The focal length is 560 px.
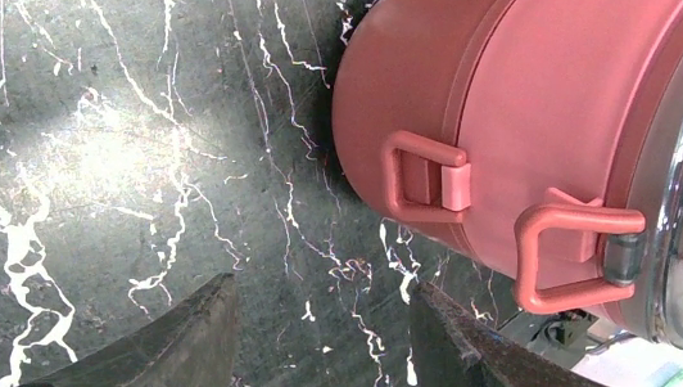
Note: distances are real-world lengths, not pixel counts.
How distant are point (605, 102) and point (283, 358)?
9.20 inches

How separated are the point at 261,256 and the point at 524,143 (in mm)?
160

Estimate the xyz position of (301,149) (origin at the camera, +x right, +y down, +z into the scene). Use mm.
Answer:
(-22, -23, 300)

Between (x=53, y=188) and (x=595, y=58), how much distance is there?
0.211 m

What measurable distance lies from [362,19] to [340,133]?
0.059m

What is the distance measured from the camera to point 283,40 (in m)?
0.276

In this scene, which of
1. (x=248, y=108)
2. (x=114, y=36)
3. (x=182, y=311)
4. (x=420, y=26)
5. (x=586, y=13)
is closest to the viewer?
(x=182, y=311)

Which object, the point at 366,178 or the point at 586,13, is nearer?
the point at 586,13

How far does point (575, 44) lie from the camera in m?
0.190

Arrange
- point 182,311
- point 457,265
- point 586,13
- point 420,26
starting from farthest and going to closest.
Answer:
1. point 457,265
2. point 420,26
3. point 586,13
4. point 182,311

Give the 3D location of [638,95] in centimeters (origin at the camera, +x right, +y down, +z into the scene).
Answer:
(9.0, -2.9, 17.0)

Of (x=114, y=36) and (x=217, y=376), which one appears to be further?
(x=114, y=36)

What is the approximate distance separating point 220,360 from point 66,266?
14.9 cm

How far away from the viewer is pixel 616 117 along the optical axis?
0.174 meters

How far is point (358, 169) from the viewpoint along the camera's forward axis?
0.277m

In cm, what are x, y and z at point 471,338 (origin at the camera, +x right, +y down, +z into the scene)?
(2.3, 2.6, 9.7)

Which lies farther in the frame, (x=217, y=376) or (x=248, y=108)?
(x=248, y=108)

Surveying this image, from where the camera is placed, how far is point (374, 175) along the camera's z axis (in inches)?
10.55

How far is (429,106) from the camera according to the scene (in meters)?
0.230

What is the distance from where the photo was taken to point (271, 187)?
0.965 ft

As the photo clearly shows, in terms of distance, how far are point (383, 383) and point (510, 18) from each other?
0.278m

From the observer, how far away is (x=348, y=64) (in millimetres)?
279

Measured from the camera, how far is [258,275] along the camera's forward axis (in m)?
0.305
